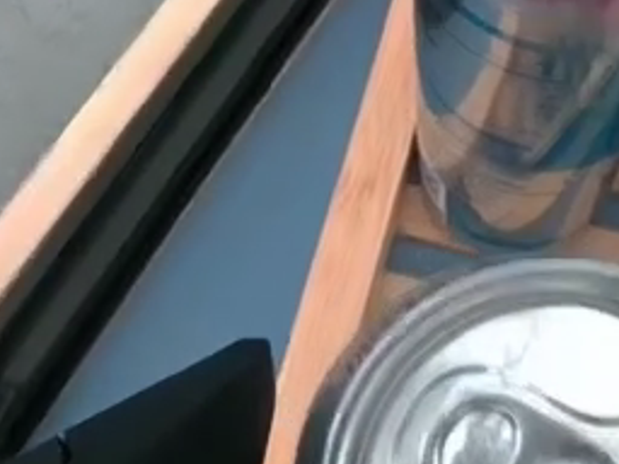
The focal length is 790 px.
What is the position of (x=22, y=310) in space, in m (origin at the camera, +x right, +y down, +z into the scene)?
(-0.077, 0.022, 0.233)

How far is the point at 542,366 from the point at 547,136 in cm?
5.9

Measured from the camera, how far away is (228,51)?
0.252m

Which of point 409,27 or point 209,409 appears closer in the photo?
point 209,409

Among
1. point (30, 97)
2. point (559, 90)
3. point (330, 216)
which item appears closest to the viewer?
point (559, 90)

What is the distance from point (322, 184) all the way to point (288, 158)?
0.046 ft

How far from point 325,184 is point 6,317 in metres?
0.096

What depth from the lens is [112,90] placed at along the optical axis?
0.259 meters

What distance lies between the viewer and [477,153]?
0.161m

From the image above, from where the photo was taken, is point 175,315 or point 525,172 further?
point 175,315

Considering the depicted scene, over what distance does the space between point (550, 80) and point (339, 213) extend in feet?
0.345

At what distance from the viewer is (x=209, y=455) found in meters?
0.088

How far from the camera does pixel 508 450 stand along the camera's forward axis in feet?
0.308

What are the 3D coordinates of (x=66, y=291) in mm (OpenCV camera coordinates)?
(-66, 17, 234)

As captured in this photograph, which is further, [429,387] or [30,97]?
[30,97]

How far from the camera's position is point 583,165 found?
6.13 inches

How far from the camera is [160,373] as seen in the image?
0.235 meters

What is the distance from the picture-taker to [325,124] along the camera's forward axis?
25.1 centimetres

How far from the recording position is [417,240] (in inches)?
9.00

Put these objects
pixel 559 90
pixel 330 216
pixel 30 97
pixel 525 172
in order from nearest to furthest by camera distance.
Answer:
1. pixel 559 90
2. pixel 525 172
3. pixel 330 216
4. pixel 30 97

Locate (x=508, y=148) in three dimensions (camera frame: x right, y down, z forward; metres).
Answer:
(0.039, -0.017, 0.151)

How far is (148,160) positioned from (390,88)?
0.244ft

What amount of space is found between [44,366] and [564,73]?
0.552ft
